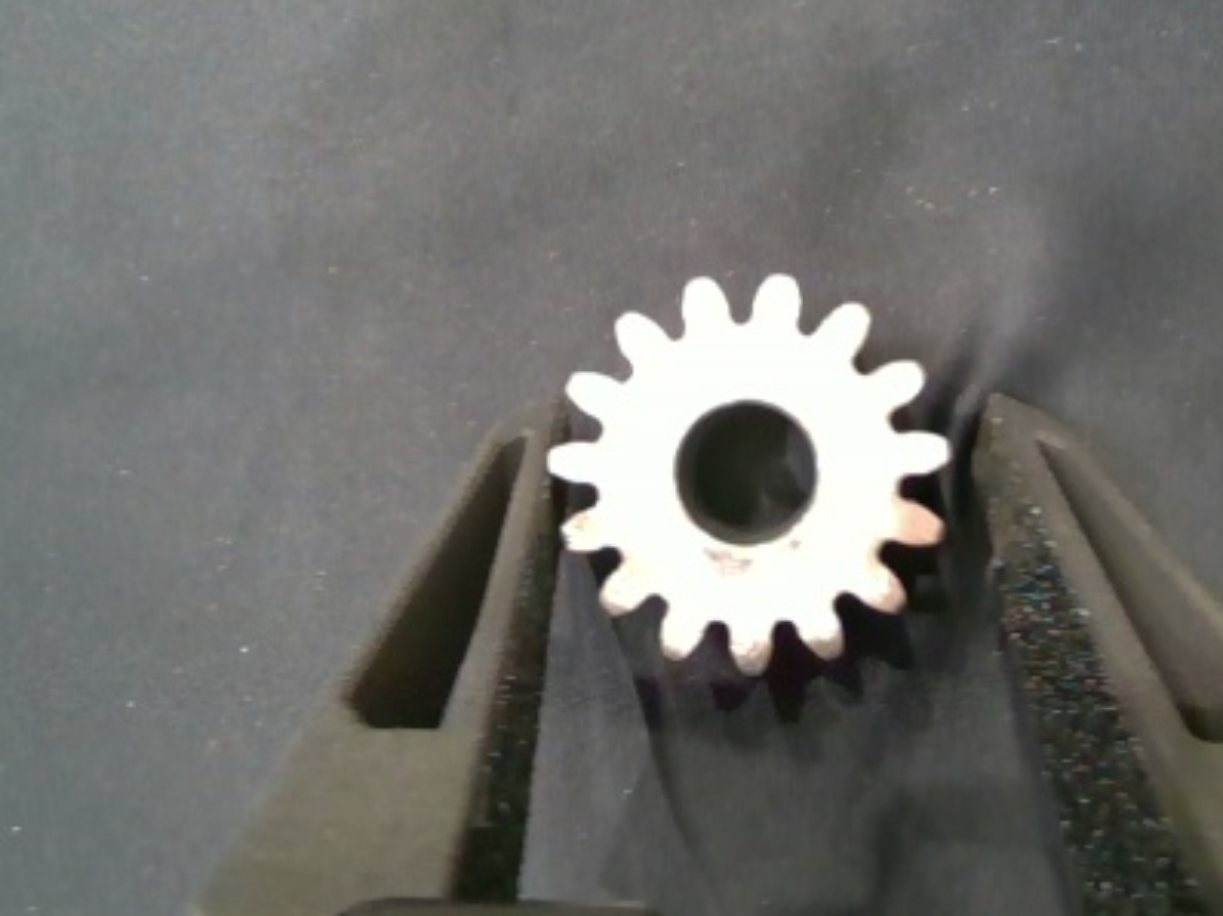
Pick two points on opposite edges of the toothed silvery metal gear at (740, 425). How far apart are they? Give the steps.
True size ≈ 3.8 cm
Edges: (707, 281), (785, 619)
Size in the image = √((785 − 707)² + (619 − 281)²) = 347 px
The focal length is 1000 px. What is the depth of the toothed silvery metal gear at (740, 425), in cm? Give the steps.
Depth = focal length × true size / size in the image = 1000 × 3.8 / 347 = 11.0 cm
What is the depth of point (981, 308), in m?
0.12
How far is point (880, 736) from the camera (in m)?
0.13
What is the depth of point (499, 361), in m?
0.13
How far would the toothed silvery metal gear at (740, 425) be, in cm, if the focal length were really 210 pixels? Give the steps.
Depth = focal length × true size / size in the image = 210 × 3.8 / 347 = 2.3 cm
